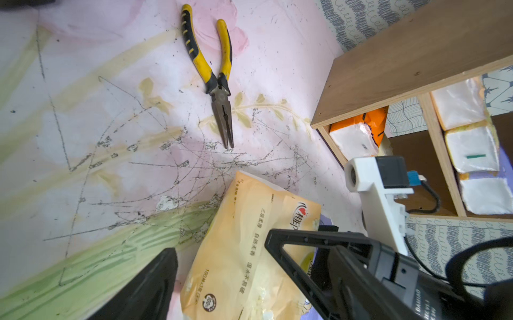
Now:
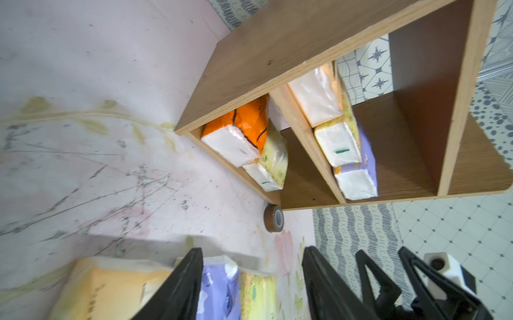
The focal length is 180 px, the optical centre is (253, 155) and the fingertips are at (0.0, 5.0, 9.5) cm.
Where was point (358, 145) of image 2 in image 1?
[498, 152]
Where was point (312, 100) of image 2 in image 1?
[455, 104]
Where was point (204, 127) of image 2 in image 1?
[333, 124]
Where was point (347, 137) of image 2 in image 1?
[486, 142]
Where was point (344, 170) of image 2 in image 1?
[473, 176]
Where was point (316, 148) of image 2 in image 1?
[445, 150]
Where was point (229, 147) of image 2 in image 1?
[352, 142]
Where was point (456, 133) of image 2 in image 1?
out of view
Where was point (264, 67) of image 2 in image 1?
[410, 77]
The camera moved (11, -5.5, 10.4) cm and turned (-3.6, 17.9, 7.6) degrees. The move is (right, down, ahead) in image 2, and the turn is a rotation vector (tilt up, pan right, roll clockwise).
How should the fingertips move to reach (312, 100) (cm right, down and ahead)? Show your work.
Match in image 1: (455, 104)
Lens distortion: small
With the camera's turn undone = (455, 104) rotated by (3.6, -17.9, -7.6) degrees = (355, 87)
Disparity in x = 355 - 312 = 43 px
Pixels from centre = 355 - 253 = 102 px
Depth = (focal length · move right - pixels from centre · move ahead) / disparity = (180 · 11 - 102 · 10.4) / 43 = (1980 - 1060.8) / 43 = 919.2 / 43 = 21.4 cm
Right of the camera ≈ 7.1 cm
Down from the camera ≈ -6.2 cm
Offset = (right, down, depth) - fingertips = (7.1, -6.2, 21.4) - (0.0, 5.0, 9.5) = (7.1, -11.2, 11.9) cm
Is that point where the fingertips would close? no
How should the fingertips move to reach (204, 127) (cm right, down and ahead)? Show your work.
Match in image 1: (333, 124)
Lens distortion: small
With the camera's turn undone = (333, 124) rotated by (3.6, -17.9, -7.6) degrees = (268, 109)
Disparity in x = 268 - 204 = 64 px
Pixels from centre = 268 - 253 = 15 px
Depth = (focal length · move right - pixels from centre · move ahead) / disparity = (180 · 11 - 15 · 10.4) / 64 = (1980 - 156) / 64 = 1824 / 64 = 28.5 cm
Right of the camera ≈ -7.7 cm
Down from the camera ≈ -4.2 cm
Offset = (right, down, depth) - fingertips = (-7.7, -4.2, 28.5) - (0.0, 5.0, 9.5) = (-7.7, -9.2, 19.0) cm
Is that point where the fingertips would close? no
